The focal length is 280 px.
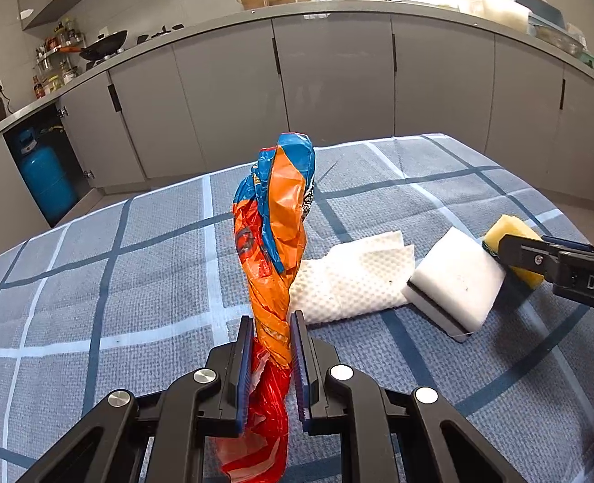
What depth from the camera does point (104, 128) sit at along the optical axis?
1.131m

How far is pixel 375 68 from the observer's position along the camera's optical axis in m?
0.858

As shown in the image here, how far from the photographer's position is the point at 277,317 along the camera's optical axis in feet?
0.372

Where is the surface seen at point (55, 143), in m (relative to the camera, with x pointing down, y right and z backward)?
(-0.630, -1.445, -1.154)

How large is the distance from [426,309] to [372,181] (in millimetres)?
157

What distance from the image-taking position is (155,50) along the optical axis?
0.869m

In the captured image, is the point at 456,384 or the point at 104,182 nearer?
the point at 456,384

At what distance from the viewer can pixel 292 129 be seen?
1.079 m

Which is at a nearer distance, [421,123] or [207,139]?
[421,123]

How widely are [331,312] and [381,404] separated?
0.306ft

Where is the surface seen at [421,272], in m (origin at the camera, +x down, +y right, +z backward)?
(0.017, 0.073, -0.152)

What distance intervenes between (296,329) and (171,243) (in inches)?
6.88

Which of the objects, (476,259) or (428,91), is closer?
(476,259)

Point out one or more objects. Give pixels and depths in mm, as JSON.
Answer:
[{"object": "checked tablecloth", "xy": [90, 299], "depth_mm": 191}, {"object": "blue gas cylinder", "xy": [42, 181], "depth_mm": 1067}, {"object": "white foam sponge", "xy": [458, 281], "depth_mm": 144}, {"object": "crumpled white paper towel", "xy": [353, 276], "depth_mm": 167}]

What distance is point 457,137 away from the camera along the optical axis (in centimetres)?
96.1

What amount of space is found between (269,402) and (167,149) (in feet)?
4.471

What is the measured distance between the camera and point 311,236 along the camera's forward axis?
220 mm

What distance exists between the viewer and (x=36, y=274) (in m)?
0.221
